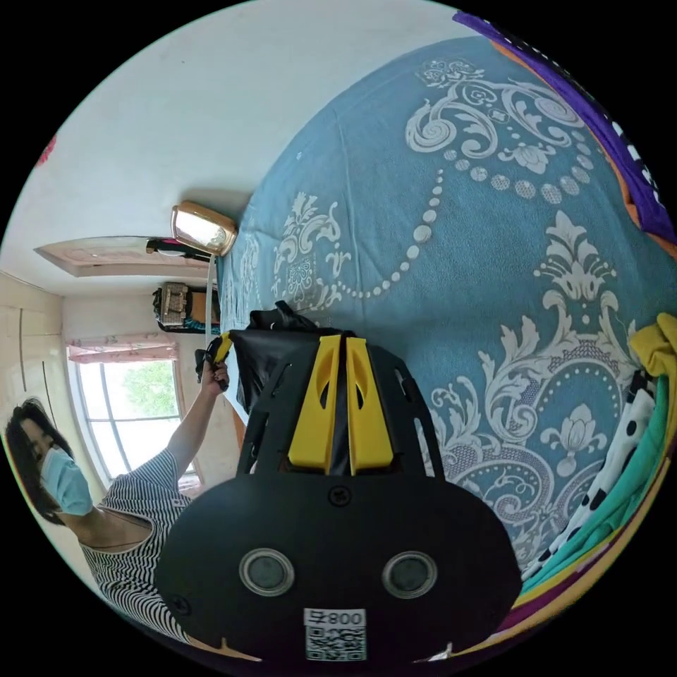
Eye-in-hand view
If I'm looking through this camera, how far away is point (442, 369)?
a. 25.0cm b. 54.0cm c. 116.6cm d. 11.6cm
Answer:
a
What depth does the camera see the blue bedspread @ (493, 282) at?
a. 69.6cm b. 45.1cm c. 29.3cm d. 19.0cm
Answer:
d
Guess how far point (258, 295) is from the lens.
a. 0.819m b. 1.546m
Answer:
a
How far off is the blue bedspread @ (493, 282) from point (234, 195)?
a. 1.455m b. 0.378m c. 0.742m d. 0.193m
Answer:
a
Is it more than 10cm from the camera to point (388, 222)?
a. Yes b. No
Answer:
a
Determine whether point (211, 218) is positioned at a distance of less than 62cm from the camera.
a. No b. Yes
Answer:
a
